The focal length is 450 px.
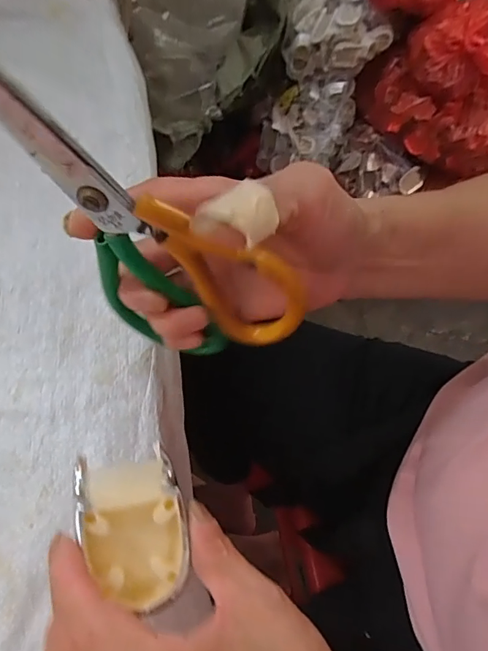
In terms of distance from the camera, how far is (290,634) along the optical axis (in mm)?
160

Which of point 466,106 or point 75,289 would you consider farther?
point 466,106

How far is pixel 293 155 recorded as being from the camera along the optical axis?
1.03 meters

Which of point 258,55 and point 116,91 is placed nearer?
point 116,91

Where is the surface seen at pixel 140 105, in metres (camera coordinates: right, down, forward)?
(-0.080, -0.160, 0.353)

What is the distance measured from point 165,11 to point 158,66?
95 mm

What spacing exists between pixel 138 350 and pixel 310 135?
86.8 cm

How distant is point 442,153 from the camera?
1.00m

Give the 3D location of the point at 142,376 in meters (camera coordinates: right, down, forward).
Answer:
(-0.064, 0.033, 0.273)

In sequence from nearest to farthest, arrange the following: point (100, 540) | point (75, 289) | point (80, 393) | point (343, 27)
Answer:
point (100, 540)
point (80, 393)
point (75, 289)
point (343, 27)

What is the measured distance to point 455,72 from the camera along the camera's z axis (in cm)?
93.2

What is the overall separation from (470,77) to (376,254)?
861mm

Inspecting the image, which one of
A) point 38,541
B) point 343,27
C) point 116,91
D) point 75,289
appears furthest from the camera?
point 343,27

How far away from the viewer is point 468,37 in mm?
914

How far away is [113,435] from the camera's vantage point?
253 millimetres

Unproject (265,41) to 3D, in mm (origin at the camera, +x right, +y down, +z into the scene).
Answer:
(34, -551, 988)

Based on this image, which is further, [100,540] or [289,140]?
[289,140]

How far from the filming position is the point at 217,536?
185 millimetres

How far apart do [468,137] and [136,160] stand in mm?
870

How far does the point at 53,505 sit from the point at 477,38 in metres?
1.03

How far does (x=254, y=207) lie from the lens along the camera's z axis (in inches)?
6.97

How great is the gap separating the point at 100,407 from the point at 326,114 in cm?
93.8

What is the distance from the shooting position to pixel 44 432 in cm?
25.0
